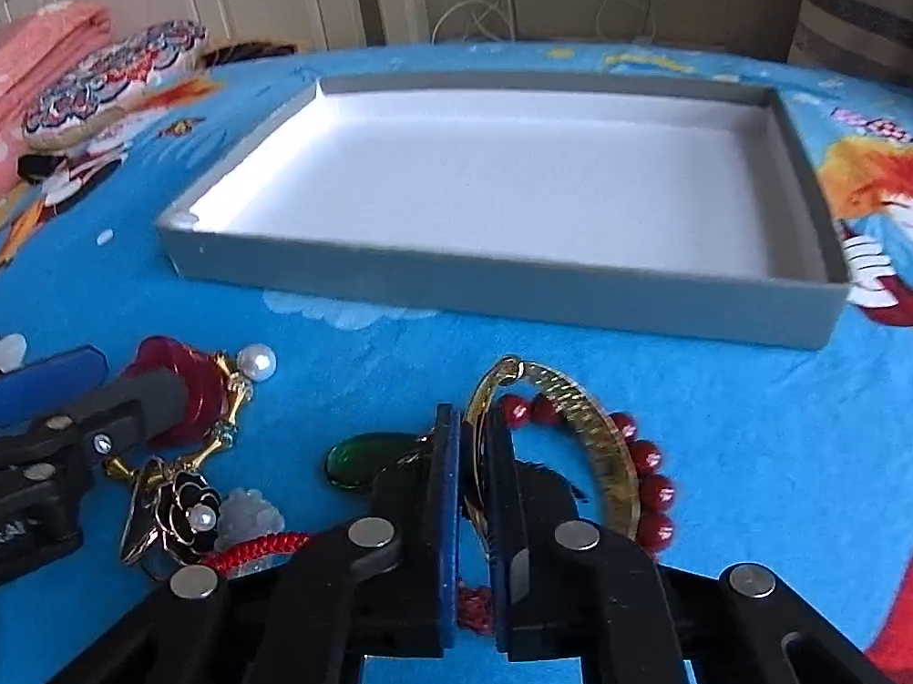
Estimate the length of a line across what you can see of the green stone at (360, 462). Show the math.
Physical span ≈ 3.0 cm
Opposite edges: (329, 484), (405, 432)
Span in pixels = √((405 - 329)² + (484 - 432)²) = 92 px
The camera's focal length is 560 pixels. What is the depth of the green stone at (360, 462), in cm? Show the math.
Distance = focal length × physical span / span in pixels = 560 × 3.0 / 92 = 18.3 cm
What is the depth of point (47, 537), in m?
0.087
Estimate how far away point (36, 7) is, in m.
1.114
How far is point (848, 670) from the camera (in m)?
0.041
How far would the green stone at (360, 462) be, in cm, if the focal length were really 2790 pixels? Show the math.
Distance = focal length × physical span / span in pixels = 2790 × 3.0 / 92 = 91.0 cm
